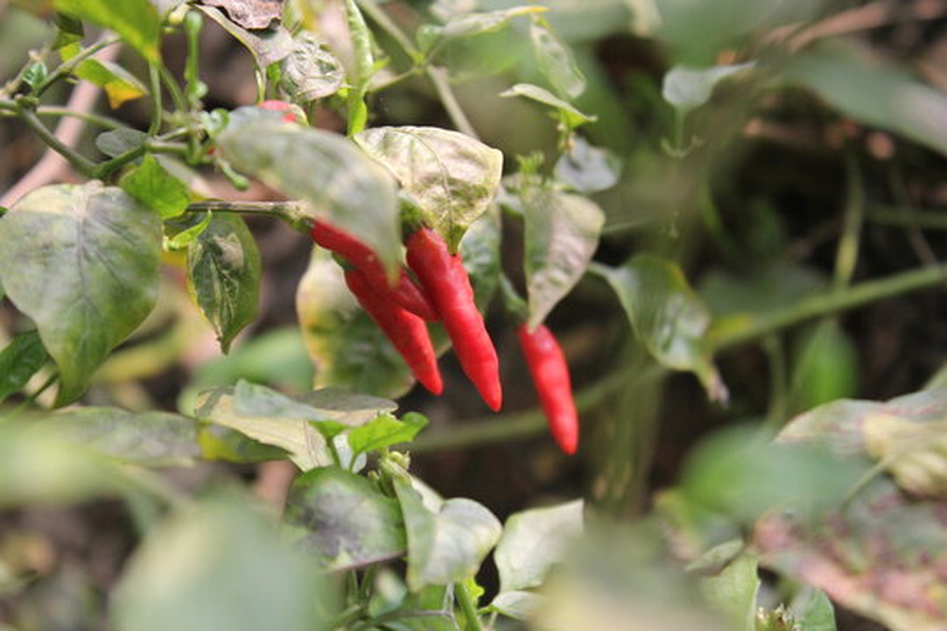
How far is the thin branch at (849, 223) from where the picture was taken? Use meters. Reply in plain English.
0.513 metres, roughly.

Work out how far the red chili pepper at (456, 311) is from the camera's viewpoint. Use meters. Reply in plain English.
It's 0.301 metres away.

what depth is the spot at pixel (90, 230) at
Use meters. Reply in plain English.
Roughly 0.258 metres.

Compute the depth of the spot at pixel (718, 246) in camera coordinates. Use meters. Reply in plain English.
It's roughly 0.530 metres from the lens.

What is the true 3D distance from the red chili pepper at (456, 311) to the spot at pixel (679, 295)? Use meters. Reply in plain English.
Somewhere around 0.082 metres.

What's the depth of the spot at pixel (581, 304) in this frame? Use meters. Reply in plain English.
Close to 0.561 metres.

